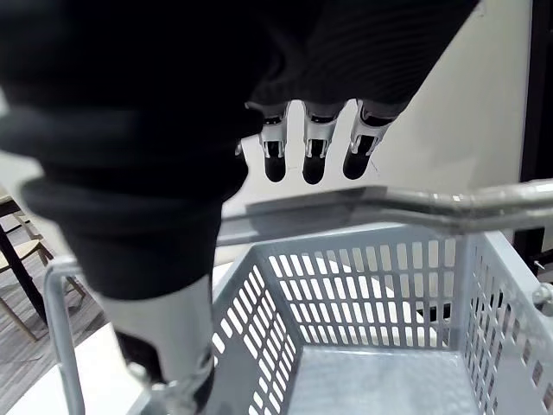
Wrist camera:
For this image, is the camera closer to the metal handle bar @ 406,205 or not, when compared with the point at 509,314?
=> Yes.
How far is the point at 344,251 from where the picture was taken (centimetres)?
=> 30.7 centimetres.
When you look at this photo, can you tell me which of the two, the point at 416,203 or the point at 416,70, is positioned farther away from the camera that took it?
=> The point at 416,203.
From the camera's point of view, how much farther is the point at 290,335 than the point at 71,115 (centimetres)?
=> 32.5 centimetres.
Depth reading at the point at 490,339 (centimetres)?
=> 21.4 centimetres.
distance the metal handle bar @ 406,205 and the point at 490,339
(Unit: centimetres)
=> 21.2 centimetres.
